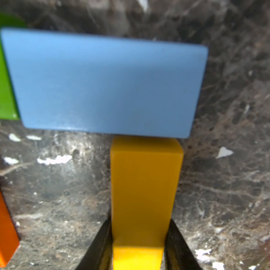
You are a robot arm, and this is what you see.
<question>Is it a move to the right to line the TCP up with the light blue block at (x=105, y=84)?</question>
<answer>No.</answer>
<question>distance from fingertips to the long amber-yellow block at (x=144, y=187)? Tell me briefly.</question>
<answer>Distance from the claw tips to the long amber-yellow block at (x=144, y=187) is estimated at 42mm.</answer>
